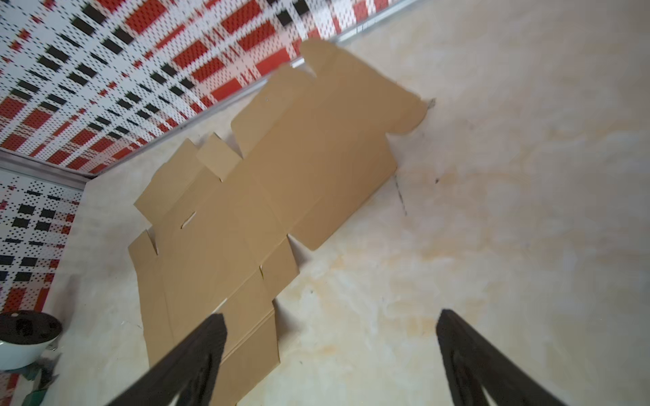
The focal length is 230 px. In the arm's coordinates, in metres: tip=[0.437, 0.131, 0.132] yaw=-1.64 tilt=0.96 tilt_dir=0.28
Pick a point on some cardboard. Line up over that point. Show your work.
Cardboard: pixel (267, 196)
Going straight down, the gripper lands at: (388, 317)
Error right in the picture: about -0.141 m
Error up in the picture: about 0.131 m
Picture right, in the arm's axes = (cos(yaw), sin(yaw)) = (cos(-1.64), sin(-1.64)) = (-0.069, -0.998)
Picture up, in the arm's axes = (-sin(yaw), cos(yaw)) = (0.998, -0.069)
Move = error right * picture right + error up * picture up = -0.141 * (-0.069, -0.998) + 0.131 * (0.998, -0.069) = (0.140, 0.132) m
Target = tip + move = (0.437, 0.131) + (0.140, 0.132) = (0.577, 0.263) m
Length of the move = sqrt(0.140^2 + 0.132^2) = 0.192 m
Already lined up (within 0.02 m)? 0.192 >= 0.02, so no
